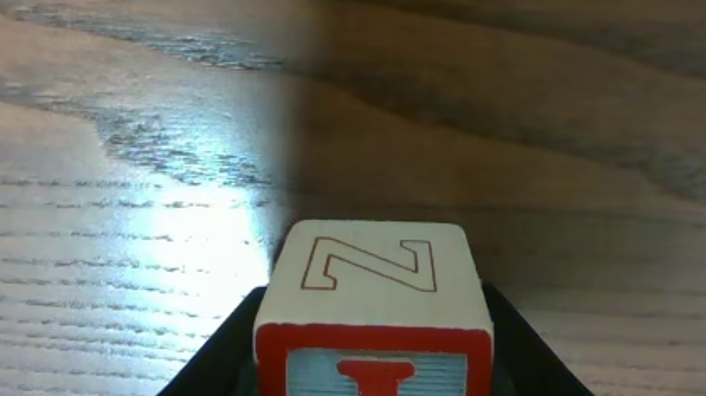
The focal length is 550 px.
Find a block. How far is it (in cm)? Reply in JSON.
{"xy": [374, 321], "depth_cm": 6.8}
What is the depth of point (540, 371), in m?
0.066
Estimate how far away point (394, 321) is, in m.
0.068
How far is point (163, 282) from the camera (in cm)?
10.1
